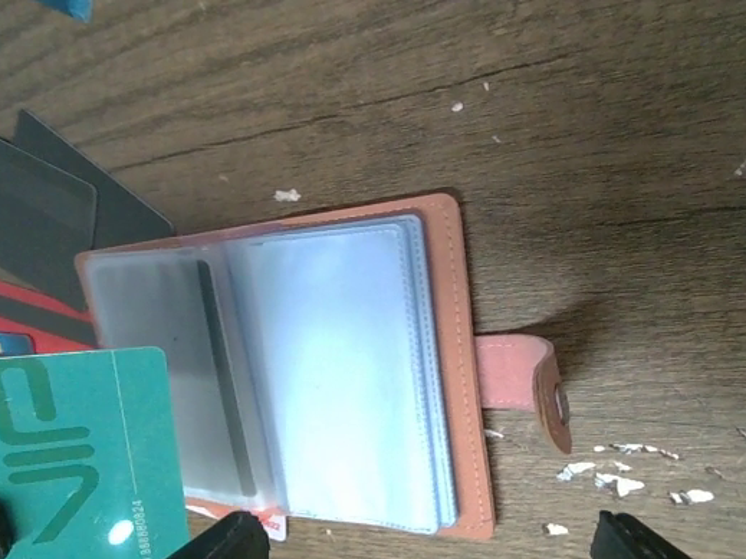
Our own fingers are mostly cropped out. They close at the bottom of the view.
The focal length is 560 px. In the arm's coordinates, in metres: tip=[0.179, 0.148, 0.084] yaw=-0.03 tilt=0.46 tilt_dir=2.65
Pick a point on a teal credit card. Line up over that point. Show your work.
Teal credit card: at (71, 444)
Going straight down, the gripper lands at: (534, 409)
Offset right in the picture ≈ -0.108 m
Offset up in the picture ≈ -0.004 m
Picture right, in the arm's axes = (cos(yaw), sin(yaw)) = (cos(-0.03), sin(-0.03)) = (1.000, -0.030)
Picture up, in the arm's axes = (-sin(yaw), cos(yaw)) = (0.030, 1.000)
Move = offset right × picture right + offset up × picture up = -0.108 × (1.000, -0.030) + (-0.004) × (0.030, 1.000) = (-0.108, -0.001) m
Target = tip + move = (0.179, 0.148) + (-0.108, -0.001) = (0.071, 0.147) m
Length of the move = √((-0.108)² + (-0.001)²) = 0.108 m
Lined up before moving (within 0.02 m)? 0.108 ≥ 0.02, so no
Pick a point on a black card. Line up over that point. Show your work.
Black card: at (29, 216)
Going straight down, the gripper lands at: (534, 409)
Offset right in the picture ≈ -0.209 m
Offset up in the picture ≈ 0.054 m
Picture right, in the arm's axes = (cos(yaw), sin(yaw)) = (cos(-0.03), sin(-0.03)) = (1.000, -0.030)
Picture up, in the arm's axes = (-sin(yaw), cos(yaw)) = (0.030, 1.000)
Move = offset right × picture right + offset up × picture up = -0.209 × (1.000, -0.030) + 0.054 × (0.030, 1.000) = (-0.207, 0.060) m
Target = tip + move = (0.179, 0.148) + (-0.207, 0.060) = (-0.028, 0.208) m
Length of the move = √((-0.207)² + 0.060²) = 0.216 m
Lined up before moving (within 0.02 m)? 0.216 ≥ 0.02, so no
